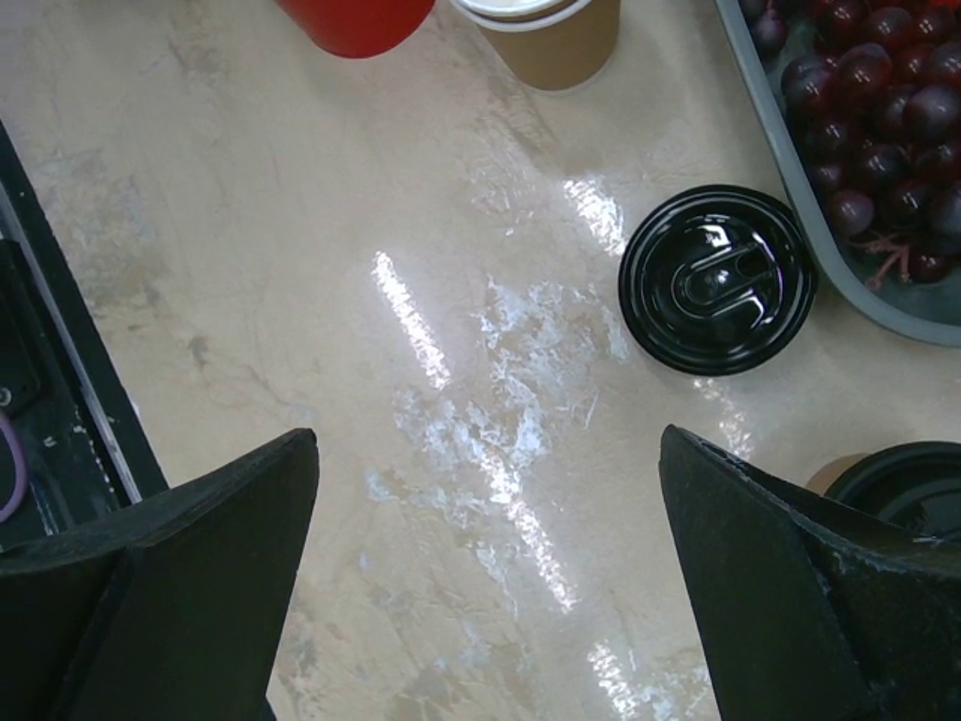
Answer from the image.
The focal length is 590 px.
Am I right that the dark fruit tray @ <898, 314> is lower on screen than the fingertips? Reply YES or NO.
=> NO.
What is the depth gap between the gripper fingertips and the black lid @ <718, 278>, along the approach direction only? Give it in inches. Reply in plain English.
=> 5.5 inches more.
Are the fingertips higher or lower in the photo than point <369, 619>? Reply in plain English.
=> The fingertips are higher in the photo.
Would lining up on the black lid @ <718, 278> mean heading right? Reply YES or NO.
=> YES
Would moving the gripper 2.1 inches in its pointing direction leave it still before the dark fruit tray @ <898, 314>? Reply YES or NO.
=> YES
